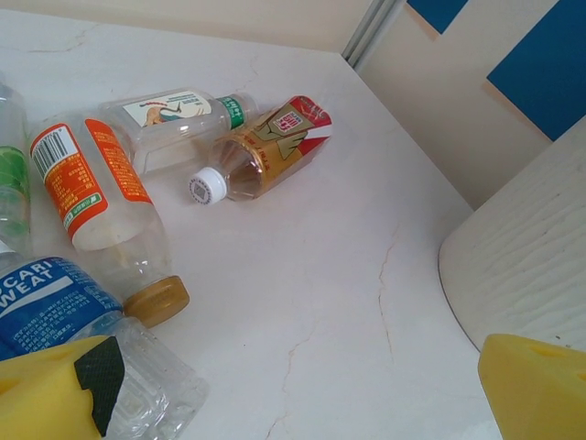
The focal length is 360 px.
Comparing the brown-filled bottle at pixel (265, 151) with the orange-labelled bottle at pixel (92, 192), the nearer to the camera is the orange-labelled bottle.
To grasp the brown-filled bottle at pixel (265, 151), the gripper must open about 0.062 m.
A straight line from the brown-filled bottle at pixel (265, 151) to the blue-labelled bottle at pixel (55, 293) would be 0.196 m long.
